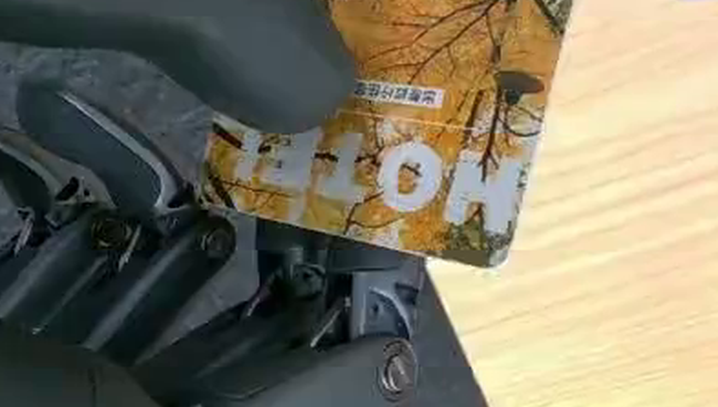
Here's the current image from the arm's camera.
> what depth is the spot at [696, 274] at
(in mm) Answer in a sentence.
From the viewpoint of this photo, the spot at [696, 274] is 271 mm away.
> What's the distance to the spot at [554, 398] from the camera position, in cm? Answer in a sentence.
The camera is separated from the spot at [554, 398] by 30.6 cm.
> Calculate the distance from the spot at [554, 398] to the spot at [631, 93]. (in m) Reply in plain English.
Straight-line distance, the spot at [554, 398] to the spot at [631, 93]: 0.128 m.
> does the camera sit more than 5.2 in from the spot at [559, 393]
yes
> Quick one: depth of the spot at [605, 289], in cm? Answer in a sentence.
From the viewpoint of this photo, the spot at [605, 289] is 27.7 cm away.
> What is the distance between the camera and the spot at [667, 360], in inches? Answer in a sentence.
The spot at [667, 360] lies at roughly 11.5 in from the camera.
